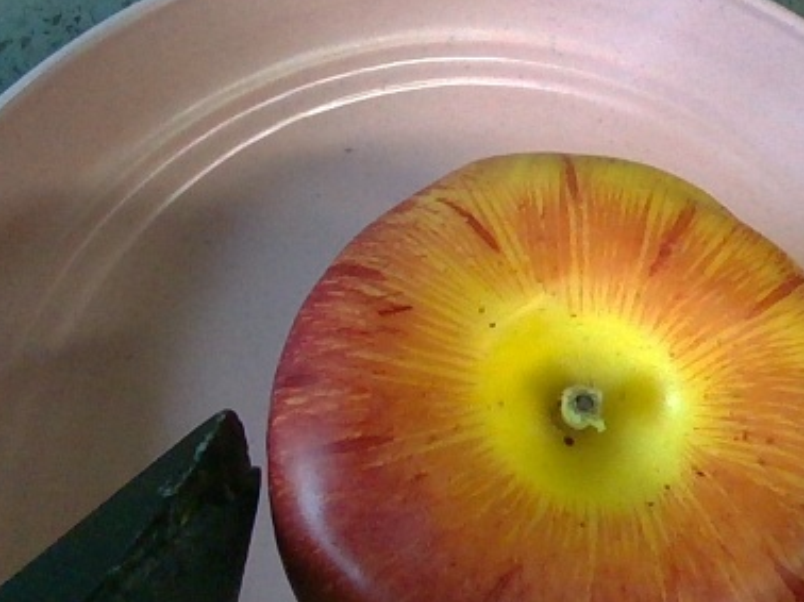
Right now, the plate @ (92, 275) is 9 cm from the gripper tips.
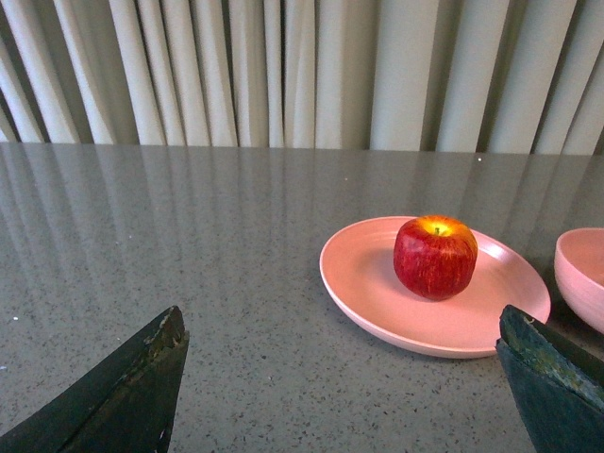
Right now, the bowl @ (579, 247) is 36 cm from the gripper tips.
